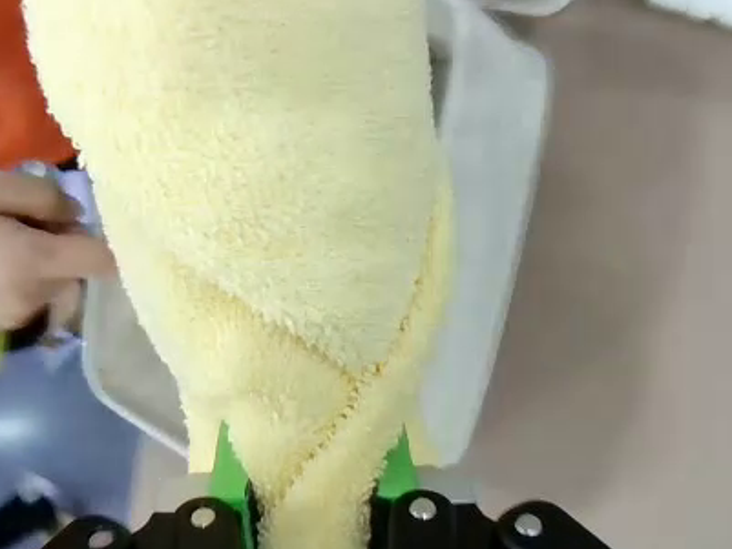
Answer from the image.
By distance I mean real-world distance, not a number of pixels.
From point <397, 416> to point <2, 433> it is 245.1 cm.
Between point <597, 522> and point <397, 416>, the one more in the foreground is point <397, 416>.
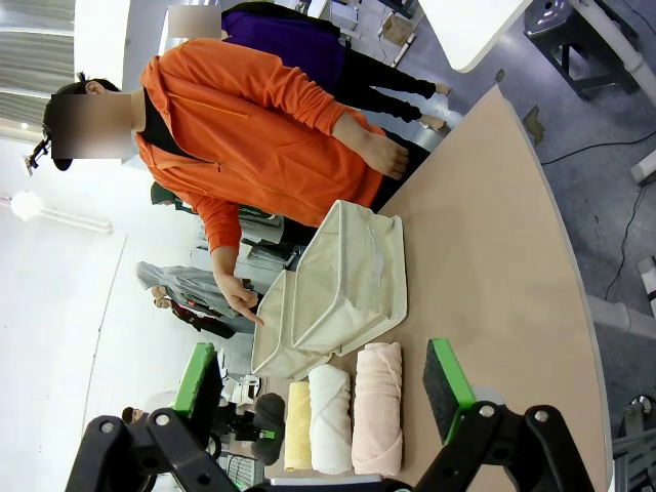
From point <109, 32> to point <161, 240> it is 382.6 cm.
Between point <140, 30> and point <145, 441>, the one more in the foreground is point <145, 441>.
